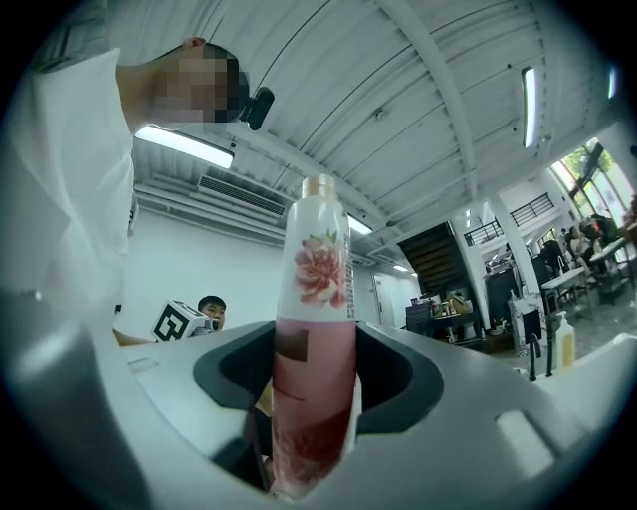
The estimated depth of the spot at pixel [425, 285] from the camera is 4.03 m.
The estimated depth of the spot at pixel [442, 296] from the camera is 3.12 m.
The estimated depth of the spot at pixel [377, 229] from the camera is 3.33 m.
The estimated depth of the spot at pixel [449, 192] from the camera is 2.20 m.
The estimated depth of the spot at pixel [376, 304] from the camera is 4.41 m.
